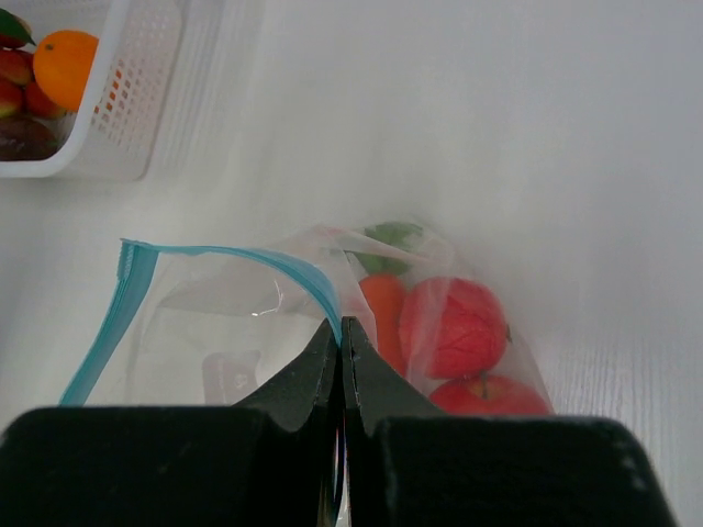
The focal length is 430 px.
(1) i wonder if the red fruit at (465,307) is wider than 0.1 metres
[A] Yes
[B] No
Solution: [B] No
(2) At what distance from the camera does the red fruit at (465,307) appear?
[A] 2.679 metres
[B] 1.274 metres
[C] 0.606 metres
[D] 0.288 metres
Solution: [D] 0.288 metres
